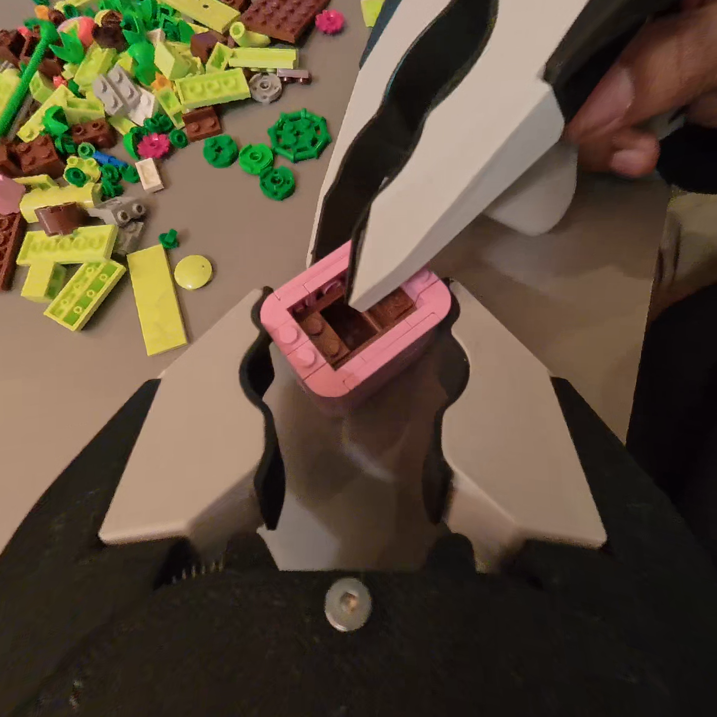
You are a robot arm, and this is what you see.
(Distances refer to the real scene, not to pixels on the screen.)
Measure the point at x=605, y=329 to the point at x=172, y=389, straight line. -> 15.9 cm
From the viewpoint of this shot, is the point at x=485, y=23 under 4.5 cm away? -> no
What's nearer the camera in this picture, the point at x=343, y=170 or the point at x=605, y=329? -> the point at x=343, y=170
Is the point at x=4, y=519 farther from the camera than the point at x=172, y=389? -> yes
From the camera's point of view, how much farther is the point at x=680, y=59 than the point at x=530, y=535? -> 3.3 cm
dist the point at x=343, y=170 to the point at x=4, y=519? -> 17.2 cm
